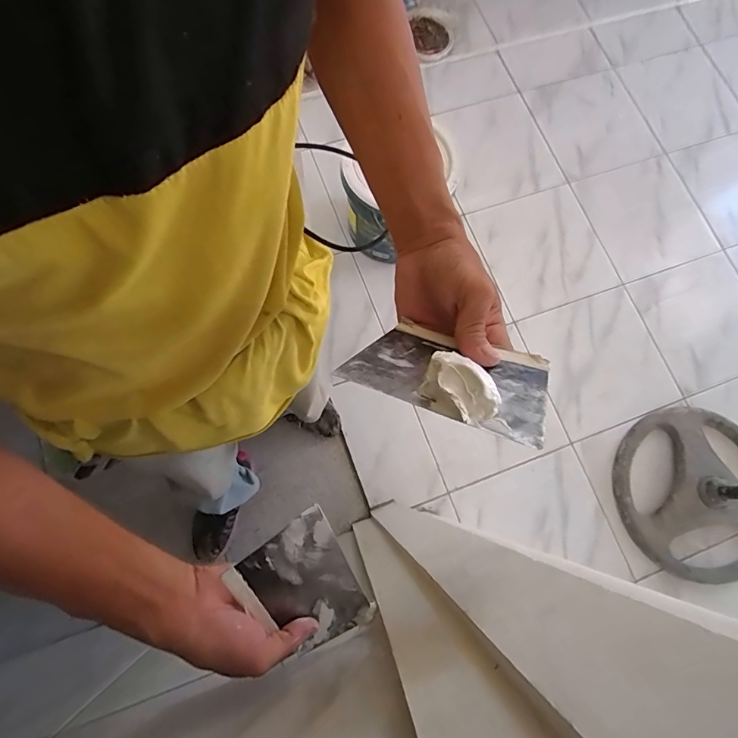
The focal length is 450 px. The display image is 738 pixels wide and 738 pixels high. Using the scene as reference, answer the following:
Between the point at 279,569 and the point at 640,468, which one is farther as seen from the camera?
the point at 640,468

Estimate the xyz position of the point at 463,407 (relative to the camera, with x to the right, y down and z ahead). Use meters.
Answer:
(0.059, 0.024, 0.278)

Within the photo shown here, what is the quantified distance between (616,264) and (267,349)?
1.450 metres

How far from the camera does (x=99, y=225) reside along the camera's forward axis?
22.2 cm

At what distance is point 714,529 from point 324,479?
1.071m

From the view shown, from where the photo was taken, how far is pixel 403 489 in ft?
4.179

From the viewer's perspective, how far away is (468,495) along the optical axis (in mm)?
1278

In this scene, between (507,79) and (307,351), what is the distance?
1.716 metres

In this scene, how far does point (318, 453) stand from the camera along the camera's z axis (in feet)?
4.328

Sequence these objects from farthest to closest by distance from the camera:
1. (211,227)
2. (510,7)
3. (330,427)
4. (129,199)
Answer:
(510,7), (330,427), (211,227), (129,199)

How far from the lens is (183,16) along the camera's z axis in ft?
0.551

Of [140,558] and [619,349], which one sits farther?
[619,349]

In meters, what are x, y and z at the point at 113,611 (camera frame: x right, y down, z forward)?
(-0.185, 0.176, 0.323)

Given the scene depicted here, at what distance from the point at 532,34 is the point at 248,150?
2103 mm

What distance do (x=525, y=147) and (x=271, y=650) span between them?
1714 mm

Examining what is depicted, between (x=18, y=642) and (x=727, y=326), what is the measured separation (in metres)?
2.249

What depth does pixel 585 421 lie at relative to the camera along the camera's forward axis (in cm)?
136.9

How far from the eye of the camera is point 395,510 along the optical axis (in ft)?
4.079

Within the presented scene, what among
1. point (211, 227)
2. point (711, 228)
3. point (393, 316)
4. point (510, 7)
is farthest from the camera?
point (510, 7)

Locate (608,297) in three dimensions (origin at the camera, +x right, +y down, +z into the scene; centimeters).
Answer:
(79.3, -23.7, 147.6)

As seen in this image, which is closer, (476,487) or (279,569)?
(279,569)

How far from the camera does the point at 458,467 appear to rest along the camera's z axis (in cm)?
130.7

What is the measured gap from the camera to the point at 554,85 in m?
1.698
